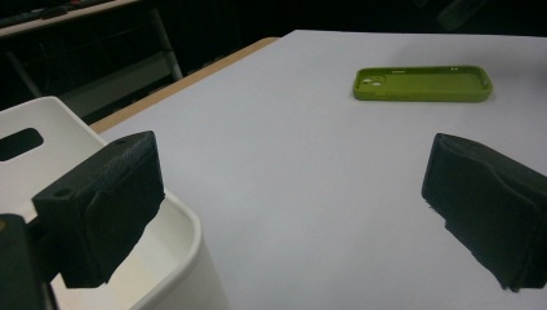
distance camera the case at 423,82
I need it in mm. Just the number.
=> 374
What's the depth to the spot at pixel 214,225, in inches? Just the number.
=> 9.3
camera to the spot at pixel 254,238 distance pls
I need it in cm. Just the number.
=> 21.9
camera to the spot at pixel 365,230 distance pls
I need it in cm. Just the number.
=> 20.9
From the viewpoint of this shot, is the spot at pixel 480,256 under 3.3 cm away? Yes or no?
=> no
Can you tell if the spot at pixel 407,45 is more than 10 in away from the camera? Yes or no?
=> yes
